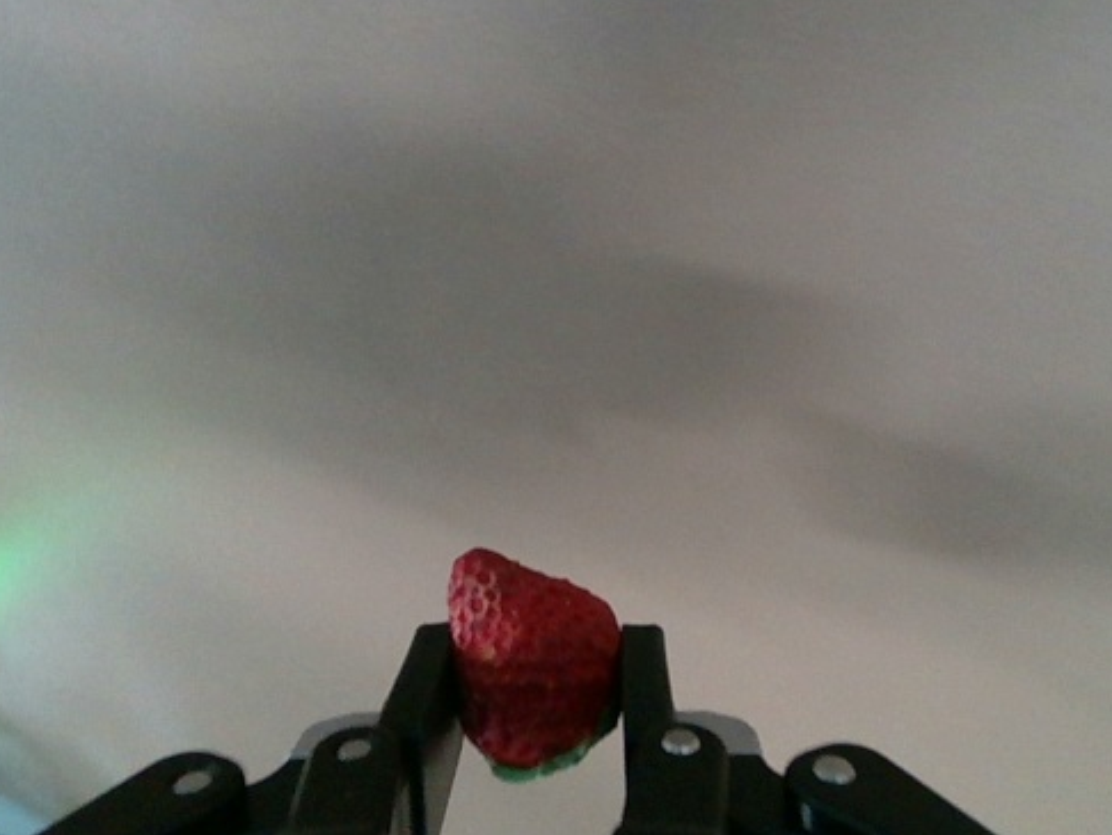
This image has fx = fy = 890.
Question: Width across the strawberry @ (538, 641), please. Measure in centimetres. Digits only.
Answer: 2.6

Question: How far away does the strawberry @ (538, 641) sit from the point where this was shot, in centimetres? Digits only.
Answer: 14.2

